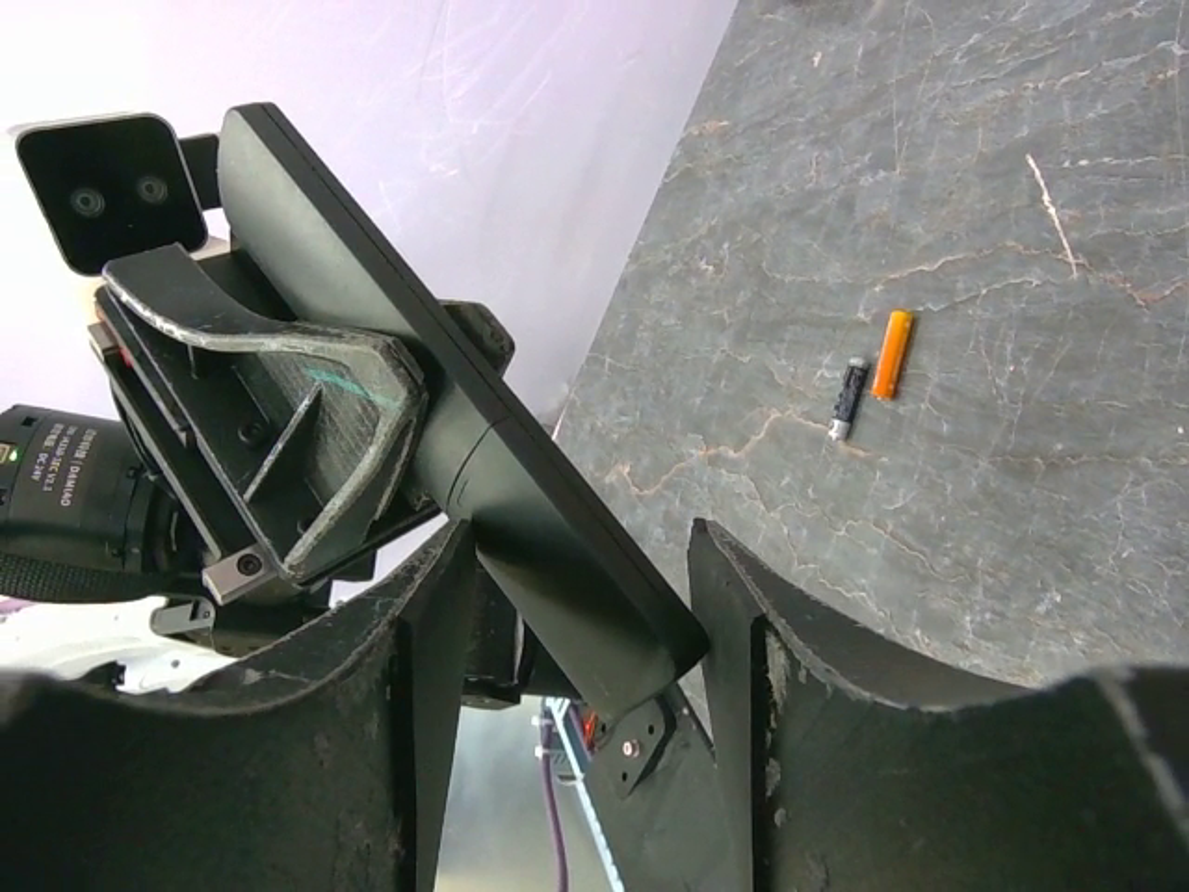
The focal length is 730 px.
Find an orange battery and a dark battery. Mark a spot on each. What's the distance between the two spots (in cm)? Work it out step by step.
Orange battery: pixel (898, 333), depth ≈ 35.0 cm
Dark battery: pixel (857, 370), depth ≈ 36.9 cm
Offset in the image plane ≈ 2.1 cm
Depth offset = 36.9 − 35.0 = 1.9 cm
Total distance = √(offset in the image plane² + depth offset²) = √(2.1² + 1.9²) = 2.8 cm
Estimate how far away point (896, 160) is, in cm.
38.7
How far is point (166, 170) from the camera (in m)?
0.223
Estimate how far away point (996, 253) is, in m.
0.320
